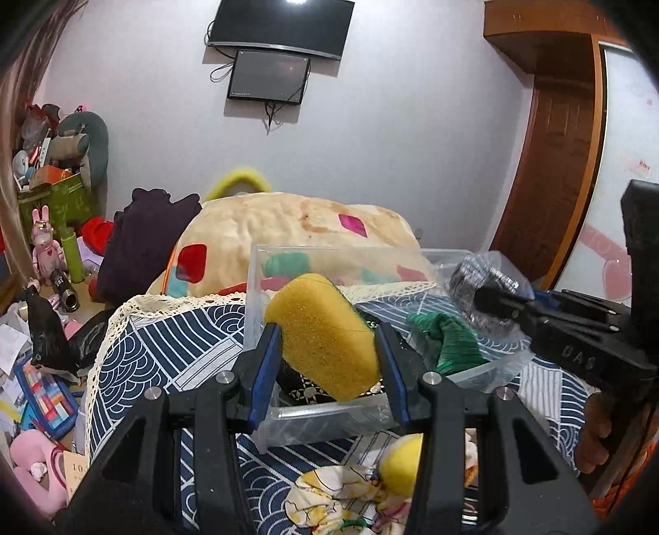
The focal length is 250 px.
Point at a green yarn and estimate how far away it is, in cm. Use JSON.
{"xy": [449, 346], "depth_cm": 19.5}
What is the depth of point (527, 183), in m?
1.598
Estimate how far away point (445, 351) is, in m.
0.193
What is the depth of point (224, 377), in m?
0.073
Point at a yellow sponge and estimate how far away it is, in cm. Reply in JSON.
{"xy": [325, 333], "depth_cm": 10.9}
